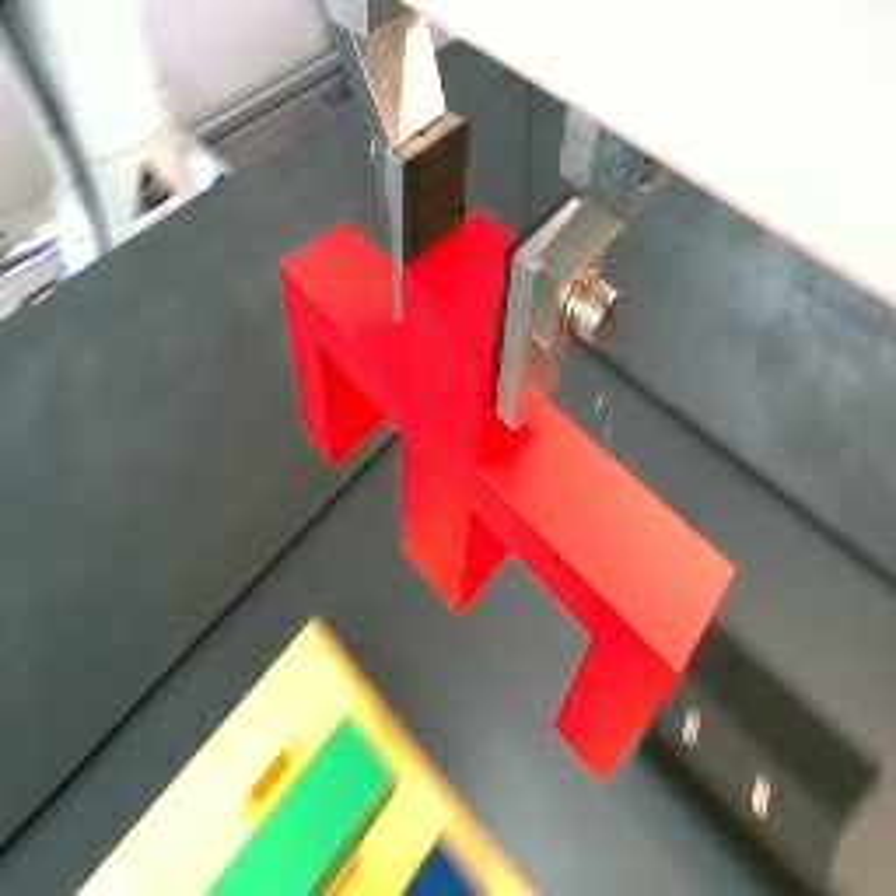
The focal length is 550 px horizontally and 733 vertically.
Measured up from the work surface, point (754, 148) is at 0.360 m.
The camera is 0.394 m above the work surface.
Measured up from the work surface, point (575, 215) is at 0.327 m.
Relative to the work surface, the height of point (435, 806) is 0.054 m.
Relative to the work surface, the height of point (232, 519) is 0.038 m.
